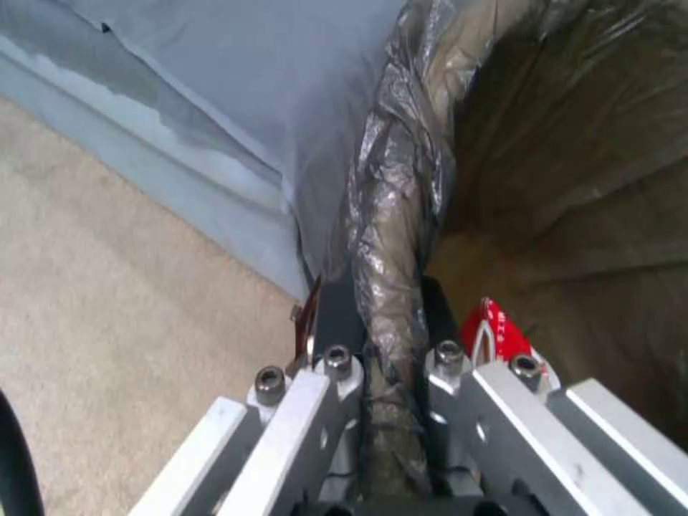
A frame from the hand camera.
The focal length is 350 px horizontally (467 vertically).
Camera-to-point column 153, row 241 range? (in centimetres)
Maybe 68.5cm.
Depth to point column 299, row 47, please. (in centimetres)
Roughly 42.4cm.
Is point column 246, row 322 nearer the camera than point column 195, row 161, or is it the reverse?
Closer: point column 195, row 161
Looking at this photo, what's the depth of point column 270, row 193? (in centimetres)
It's roughly 40.0cm from the lens.
am i right that point column 74, row 459 is further from camera than point column 330, row 110
yes
I'd like to know the distance between point column 153, row 241 and point column 270, row 193. (in centimetres)
I get 40.7cm.
How far apart are point column 246, row 322 and point column 299, row 47 in real space, point to point? (in centimetres)
Approximately 33.0cm.
